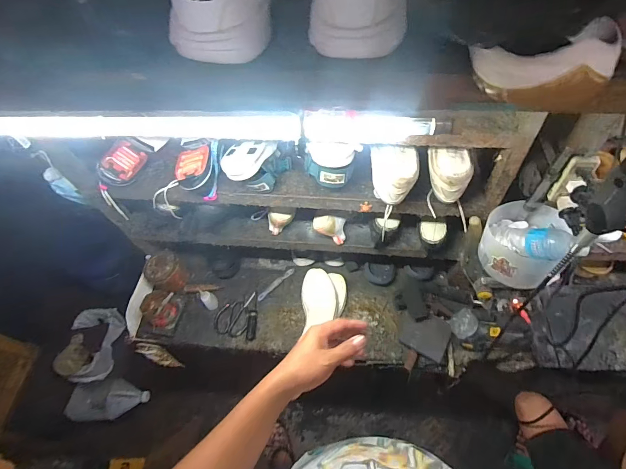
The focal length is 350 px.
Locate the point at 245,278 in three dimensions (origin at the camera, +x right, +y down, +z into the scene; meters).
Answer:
(-0.215, 0.139, 1.135)

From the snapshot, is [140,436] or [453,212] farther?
[140,436]

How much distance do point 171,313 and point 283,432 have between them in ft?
2.31

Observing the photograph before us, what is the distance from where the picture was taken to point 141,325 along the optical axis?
1.10m

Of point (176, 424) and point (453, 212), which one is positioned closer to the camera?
point (453, 212)

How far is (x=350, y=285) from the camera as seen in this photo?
1.06 m

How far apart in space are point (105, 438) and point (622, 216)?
6.167 feet

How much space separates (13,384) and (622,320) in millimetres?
2097

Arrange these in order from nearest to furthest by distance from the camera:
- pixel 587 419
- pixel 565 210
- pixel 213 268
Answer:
pixel 565 210
pixel 213 268
pixel 587 419

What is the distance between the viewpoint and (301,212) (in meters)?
0.96

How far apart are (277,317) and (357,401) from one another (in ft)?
2.17

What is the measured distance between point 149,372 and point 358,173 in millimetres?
1314

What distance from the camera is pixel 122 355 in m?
1.51

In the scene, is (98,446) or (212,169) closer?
(212,169)

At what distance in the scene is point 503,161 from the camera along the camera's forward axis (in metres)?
0.60

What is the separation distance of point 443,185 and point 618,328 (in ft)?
2.34

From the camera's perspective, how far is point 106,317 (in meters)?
1.53

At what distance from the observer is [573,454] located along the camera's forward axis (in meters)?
0.83

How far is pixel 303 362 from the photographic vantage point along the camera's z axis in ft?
1.58

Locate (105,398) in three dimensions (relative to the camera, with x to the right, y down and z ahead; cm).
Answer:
(-85.1, 67.6, 151.0)

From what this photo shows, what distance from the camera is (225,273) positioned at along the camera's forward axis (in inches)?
44.72

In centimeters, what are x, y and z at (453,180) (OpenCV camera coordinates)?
(25.8, -10.0, 62.0)

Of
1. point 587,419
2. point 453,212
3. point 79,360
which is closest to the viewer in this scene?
point 453,212
